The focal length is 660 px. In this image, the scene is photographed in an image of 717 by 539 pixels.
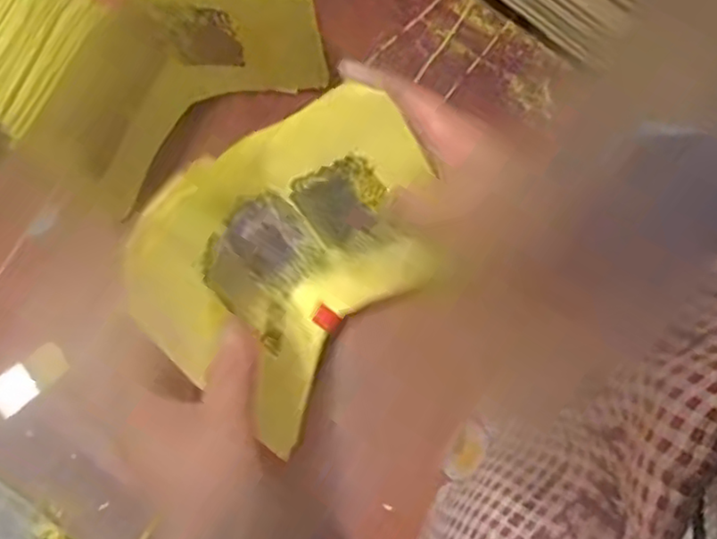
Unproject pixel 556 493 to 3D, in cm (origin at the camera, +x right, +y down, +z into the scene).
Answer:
(7.1, 8.0, 23.5)

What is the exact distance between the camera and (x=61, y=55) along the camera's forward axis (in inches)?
13.69

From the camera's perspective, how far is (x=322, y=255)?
404mm

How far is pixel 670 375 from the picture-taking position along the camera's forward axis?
182 millimetres

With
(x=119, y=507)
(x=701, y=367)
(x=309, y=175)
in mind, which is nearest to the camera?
(x=701, y=367)

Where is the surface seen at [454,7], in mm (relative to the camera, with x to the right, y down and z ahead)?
(72, -198, 497)

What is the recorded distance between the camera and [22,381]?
0.431 meters

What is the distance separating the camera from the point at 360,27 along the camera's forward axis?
0.503m

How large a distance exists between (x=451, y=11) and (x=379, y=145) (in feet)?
0.676

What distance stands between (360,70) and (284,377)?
0.571 ft

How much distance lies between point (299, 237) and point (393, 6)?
0.718ft

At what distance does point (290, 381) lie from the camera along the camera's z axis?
37.2cm

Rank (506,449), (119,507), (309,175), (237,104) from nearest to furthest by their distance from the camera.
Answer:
(506,449) < (309,175) < (119,507) < (237,104)

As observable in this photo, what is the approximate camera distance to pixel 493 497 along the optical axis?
251 mm

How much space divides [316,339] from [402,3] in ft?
0.888

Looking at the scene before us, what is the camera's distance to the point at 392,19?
50.1 centimetres

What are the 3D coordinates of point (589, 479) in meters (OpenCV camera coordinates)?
(0.081, 0.074, 0.231)

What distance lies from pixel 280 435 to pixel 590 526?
174 millimetres

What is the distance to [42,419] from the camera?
16.72 inches

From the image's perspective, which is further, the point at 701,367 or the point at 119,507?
the point at 119,507

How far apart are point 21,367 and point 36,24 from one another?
0.219 metres

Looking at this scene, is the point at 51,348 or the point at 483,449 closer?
the point at 483,449

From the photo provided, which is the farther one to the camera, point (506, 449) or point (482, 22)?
point (482, 22)
